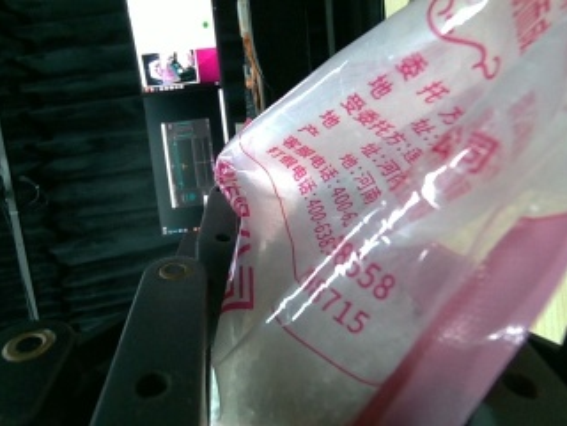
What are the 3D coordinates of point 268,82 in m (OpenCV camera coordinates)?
(-0.058, -0.478, 1.411)

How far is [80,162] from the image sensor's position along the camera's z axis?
214.5cm

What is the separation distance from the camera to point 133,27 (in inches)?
75.21

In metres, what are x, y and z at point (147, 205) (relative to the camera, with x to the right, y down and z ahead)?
(-0.797, -0.047, 2.210)

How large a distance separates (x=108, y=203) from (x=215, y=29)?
44.67 inches

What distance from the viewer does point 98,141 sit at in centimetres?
213.9

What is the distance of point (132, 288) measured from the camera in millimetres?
2271

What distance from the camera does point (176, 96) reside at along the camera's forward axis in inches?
75.87

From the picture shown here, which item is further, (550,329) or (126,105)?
(126,105)

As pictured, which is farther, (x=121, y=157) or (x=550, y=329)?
(x=121, y=157)

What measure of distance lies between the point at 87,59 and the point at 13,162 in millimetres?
729

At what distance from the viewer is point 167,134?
1.941 metres

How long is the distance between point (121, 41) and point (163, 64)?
14.94 inches

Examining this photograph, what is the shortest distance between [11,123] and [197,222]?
1.233 metres

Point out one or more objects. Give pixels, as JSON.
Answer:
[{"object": "bag", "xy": [415, 231]}]

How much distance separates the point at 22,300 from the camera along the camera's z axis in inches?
86.20

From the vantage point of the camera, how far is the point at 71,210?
7.122 feet

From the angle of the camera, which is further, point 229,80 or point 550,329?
point 229,80
